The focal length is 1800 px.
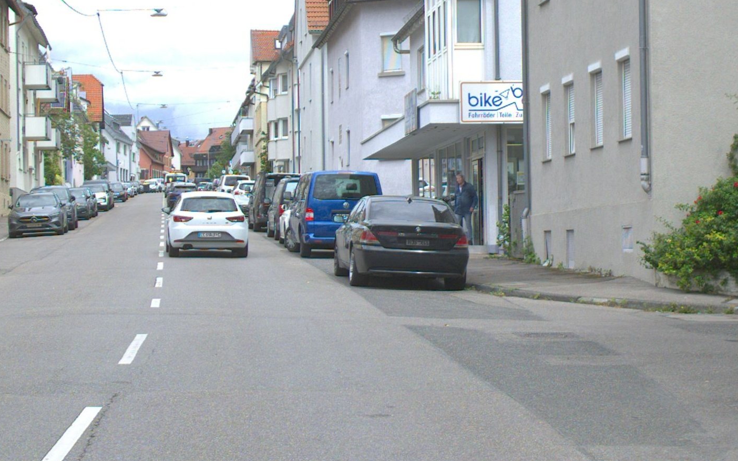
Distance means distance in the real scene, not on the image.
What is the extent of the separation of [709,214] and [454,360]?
35.2 feet

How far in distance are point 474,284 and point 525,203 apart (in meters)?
9.15

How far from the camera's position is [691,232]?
26181 millimetres

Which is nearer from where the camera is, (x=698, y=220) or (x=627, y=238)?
(x=698, y=220)

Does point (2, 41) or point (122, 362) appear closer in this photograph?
point (122, 362)

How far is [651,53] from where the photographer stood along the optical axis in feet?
89.5

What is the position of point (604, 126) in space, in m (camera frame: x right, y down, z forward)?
(3.97, -1.75, 30.46)

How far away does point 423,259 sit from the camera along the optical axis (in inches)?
1116

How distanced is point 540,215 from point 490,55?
7480mm

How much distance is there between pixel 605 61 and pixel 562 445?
64.9 ft

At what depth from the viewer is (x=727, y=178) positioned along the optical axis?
2635 centimetres

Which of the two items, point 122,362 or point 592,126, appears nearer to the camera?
point 122,362

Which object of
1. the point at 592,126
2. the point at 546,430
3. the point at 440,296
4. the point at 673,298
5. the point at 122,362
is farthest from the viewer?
the point at 592,126

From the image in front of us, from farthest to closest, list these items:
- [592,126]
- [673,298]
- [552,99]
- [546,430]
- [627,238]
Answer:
[552,99]
[592,126]
[627,238]
[673,298]
[546,430]

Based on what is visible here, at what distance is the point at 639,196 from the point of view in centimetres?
2816

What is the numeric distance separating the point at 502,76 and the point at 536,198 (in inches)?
192

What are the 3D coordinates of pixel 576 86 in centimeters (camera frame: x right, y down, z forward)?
(374, -258, 3261)

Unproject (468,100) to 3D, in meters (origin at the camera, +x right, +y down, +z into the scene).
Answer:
(2.23, -2.93, 40.66)

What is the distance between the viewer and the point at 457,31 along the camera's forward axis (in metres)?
42.4

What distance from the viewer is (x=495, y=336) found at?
62.8 feet

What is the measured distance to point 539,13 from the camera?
41.5m

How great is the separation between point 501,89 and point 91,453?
3083 cm

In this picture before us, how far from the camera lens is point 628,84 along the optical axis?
28.8 metres
